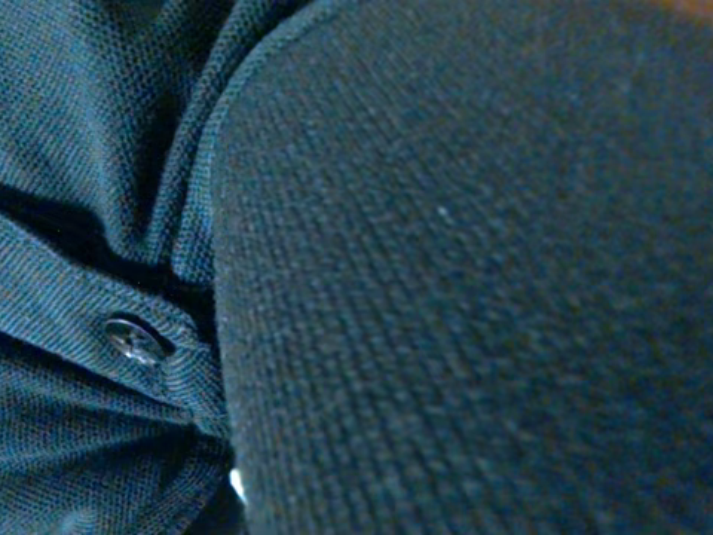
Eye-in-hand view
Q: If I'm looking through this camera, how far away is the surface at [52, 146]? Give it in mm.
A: I'd say 82 mm.
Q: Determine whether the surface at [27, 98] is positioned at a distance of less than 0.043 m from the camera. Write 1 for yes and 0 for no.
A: 0
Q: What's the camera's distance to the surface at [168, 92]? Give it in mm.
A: It's 79 mm away.
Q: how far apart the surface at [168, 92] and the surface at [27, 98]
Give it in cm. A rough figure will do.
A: Somewhere around 3 cm.
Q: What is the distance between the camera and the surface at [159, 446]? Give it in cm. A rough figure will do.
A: Estimated at 9 cm.
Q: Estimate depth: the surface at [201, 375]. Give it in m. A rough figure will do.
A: About 0.08 m from the camera.
